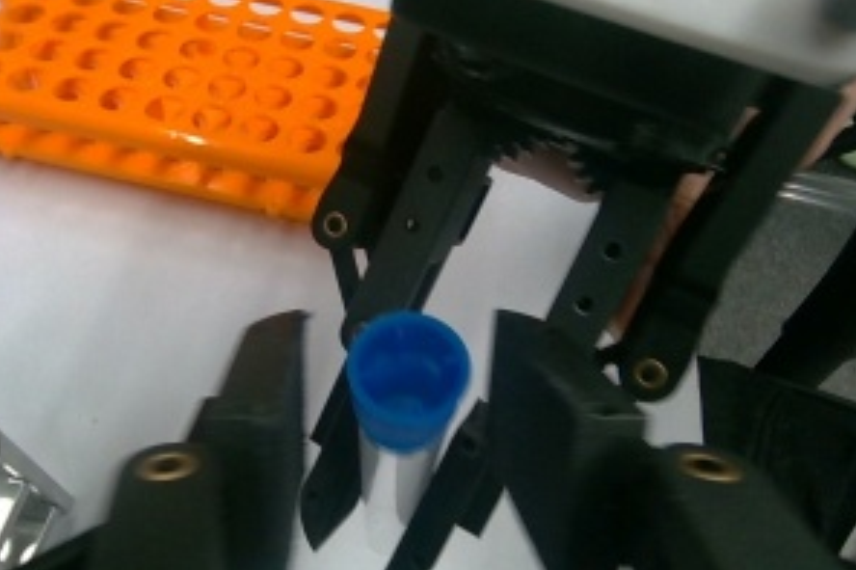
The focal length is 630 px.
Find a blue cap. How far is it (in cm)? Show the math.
Position in the image: (406, 366)
Opposite edges: (351, 354), (455, 406)
Size in the image = sqrt((455 - 351)^2 + (406 - 354)^2) = 116 px
Physical size: about 1.5 cm
Distance from the camera = focal length * physical size / size in the image = 630 * 1.5 / 116 = 8.1 cm
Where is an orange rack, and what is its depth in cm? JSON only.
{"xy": [180, 85], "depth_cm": 30.1}
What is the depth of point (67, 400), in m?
0.263
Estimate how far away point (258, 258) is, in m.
0.306
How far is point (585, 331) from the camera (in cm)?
11.8
